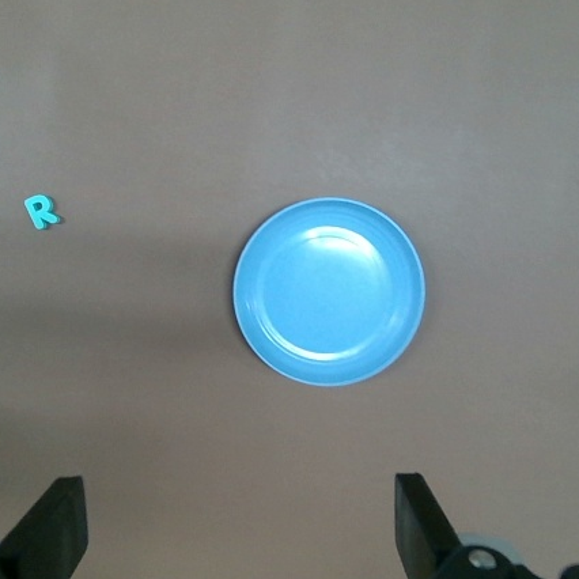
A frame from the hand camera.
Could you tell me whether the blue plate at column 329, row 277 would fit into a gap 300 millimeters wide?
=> yes
